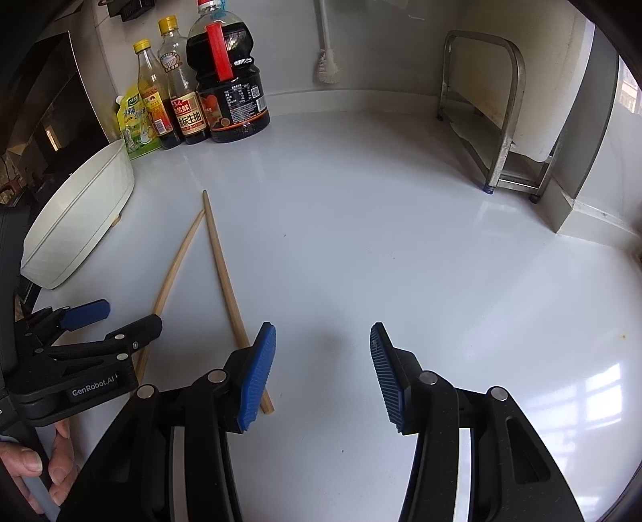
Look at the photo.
What is the distance between the camera and point (255,287)? Reply in plain English. -> Relative to the camera, point (255,287) sits at a depth of 6.8 inches.
Compare the depth of point (527,227) and point (462,432). Which is farther? Reply in plain English. -> Of point (527,227) and point (462,432), the more distant from the viewpoint is point (527,227).
Distance of point (462,432) relative to point (253,75)? Reply in plain English. -> The direct distance between point (253,75) and point (462,432) works out to 17.7 inches.
Checking: how far is point (334,474) from my camera right now? Reply in plain English. -> The camera is separated from point (334,474) by 4.0 inches.
Let me know the depth of point (465,423). Reply in plain English. -> Relative to the camera, point (465,423) sits at a depth of 2.4 inches.
